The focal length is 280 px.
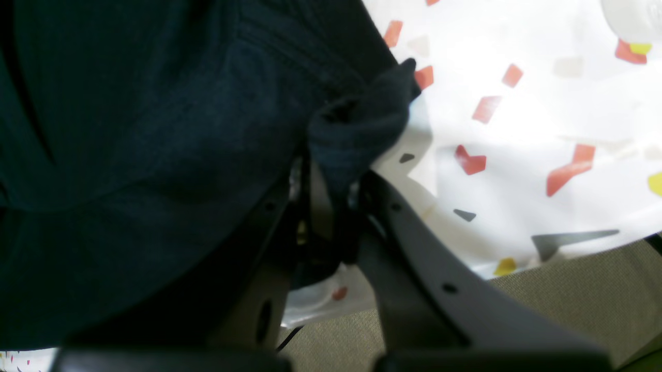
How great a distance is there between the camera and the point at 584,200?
0.321 feet

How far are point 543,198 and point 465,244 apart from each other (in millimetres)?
31

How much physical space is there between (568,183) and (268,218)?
4.03 inches

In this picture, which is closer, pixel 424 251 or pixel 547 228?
pixel 424 251

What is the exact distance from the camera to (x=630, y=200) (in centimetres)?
9.4

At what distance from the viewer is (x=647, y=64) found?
3.33 inches

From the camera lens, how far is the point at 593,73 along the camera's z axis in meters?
0.088

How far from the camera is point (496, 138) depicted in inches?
3.93

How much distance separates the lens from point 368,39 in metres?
0.098

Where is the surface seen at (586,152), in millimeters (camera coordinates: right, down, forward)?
(86, -12, 94)

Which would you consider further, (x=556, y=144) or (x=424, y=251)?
(x=556, y=144)

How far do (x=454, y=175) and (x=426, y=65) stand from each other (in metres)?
0.041

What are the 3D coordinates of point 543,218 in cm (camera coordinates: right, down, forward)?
(7.7, 1.2, 10.2)

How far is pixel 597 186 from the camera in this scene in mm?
96

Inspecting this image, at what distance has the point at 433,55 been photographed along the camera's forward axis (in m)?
0.098

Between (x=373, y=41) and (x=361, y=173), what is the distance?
4.6 centimetres

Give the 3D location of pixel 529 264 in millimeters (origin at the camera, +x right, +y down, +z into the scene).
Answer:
(75, 30, 106)

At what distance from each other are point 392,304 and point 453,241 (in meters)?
0.050

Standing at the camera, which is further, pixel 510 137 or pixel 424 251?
pixel 510 137

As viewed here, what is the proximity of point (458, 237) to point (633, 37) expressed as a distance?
0.082 m

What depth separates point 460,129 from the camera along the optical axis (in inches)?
4.01
